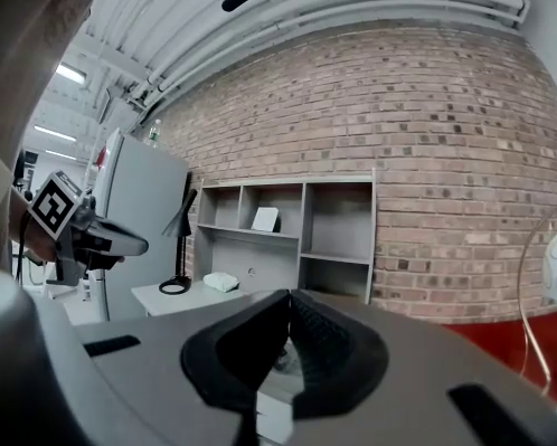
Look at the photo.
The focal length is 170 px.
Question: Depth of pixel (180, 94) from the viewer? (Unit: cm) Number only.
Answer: 164.6

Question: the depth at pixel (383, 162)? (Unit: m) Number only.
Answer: 0.612

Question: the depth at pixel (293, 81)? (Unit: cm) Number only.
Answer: 85.2

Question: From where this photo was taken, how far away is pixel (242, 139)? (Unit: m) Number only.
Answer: 1.007

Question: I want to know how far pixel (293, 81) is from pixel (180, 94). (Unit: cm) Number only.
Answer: 173.4

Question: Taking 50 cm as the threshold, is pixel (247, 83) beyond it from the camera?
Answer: yep

